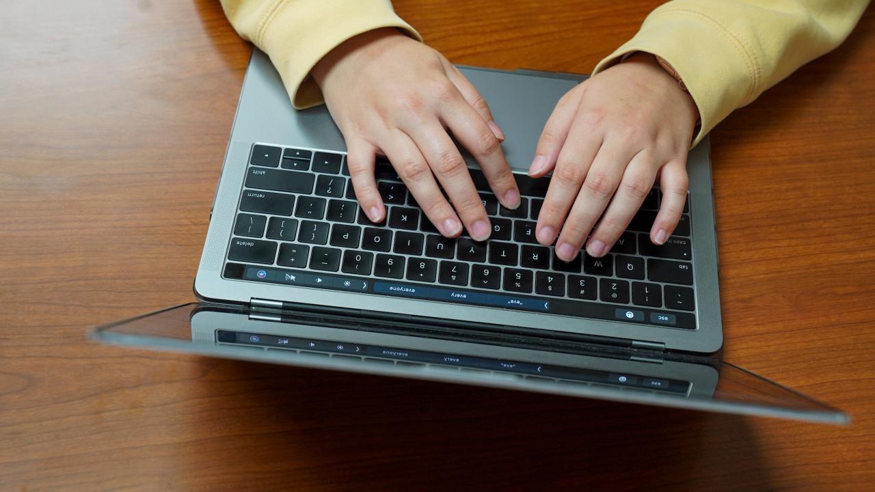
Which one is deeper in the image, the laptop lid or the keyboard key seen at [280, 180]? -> keyboard key
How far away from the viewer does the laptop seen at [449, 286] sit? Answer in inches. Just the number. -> 17.4
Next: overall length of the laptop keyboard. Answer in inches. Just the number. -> 9.3
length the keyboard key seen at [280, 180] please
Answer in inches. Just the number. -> 1.4
